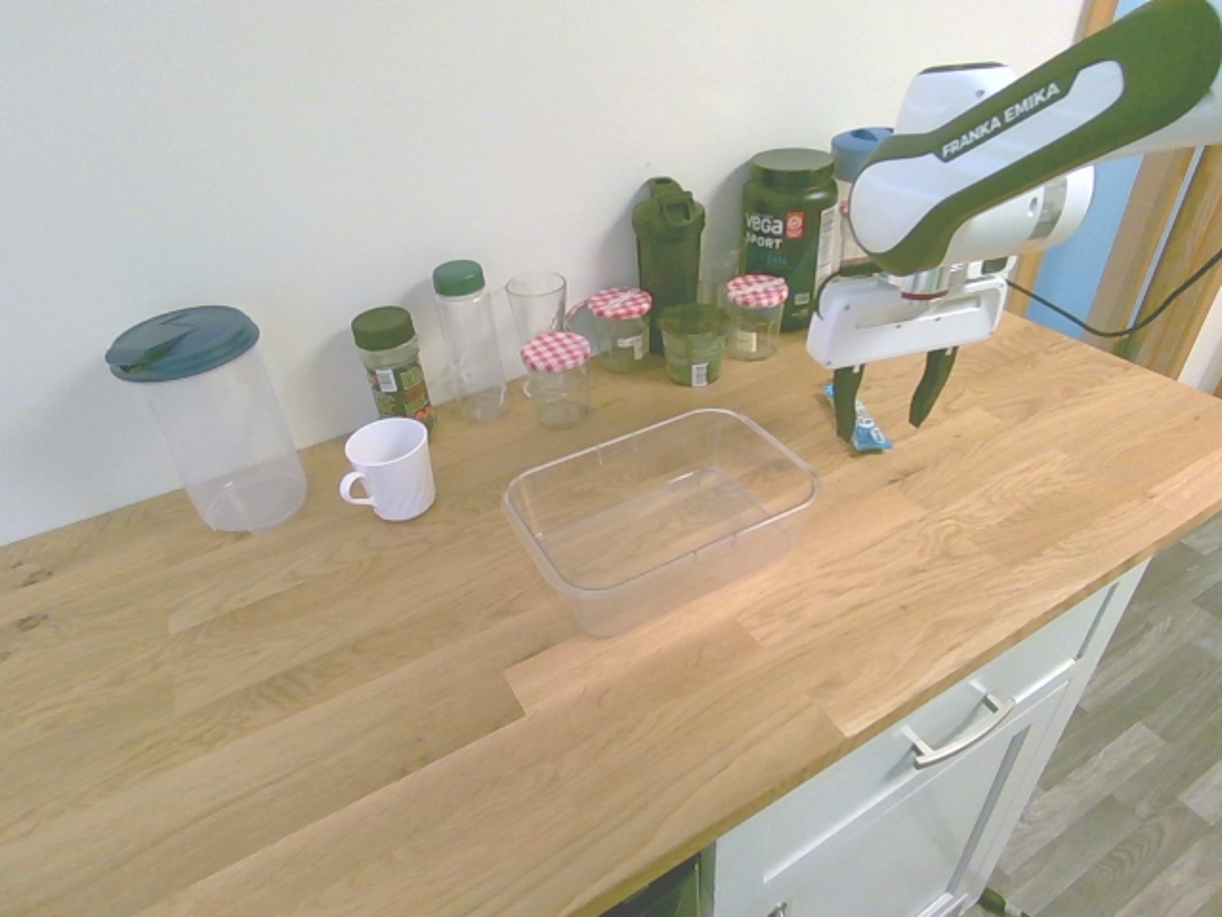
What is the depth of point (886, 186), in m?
0.527
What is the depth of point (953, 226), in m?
0.508
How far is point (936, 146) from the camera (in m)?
0.490
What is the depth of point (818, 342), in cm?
70.3
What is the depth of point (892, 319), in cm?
70.7
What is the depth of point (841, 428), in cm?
78.9
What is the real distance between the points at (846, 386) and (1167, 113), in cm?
38.3
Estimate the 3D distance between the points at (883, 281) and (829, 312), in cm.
5.7
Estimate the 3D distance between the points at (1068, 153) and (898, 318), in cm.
29.3
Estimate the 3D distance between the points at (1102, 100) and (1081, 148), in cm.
2.4
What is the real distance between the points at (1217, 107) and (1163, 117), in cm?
2.1
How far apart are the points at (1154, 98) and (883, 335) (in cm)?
34.2
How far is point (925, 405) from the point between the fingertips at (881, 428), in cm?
4.9
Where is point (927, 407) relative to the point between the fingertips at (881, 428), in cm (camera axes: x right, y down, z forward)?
4.4, -2.2, -1.3
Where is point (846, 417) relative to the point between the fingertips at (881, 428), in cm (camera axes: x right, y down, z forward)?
-4.9, -1.0, -3.7
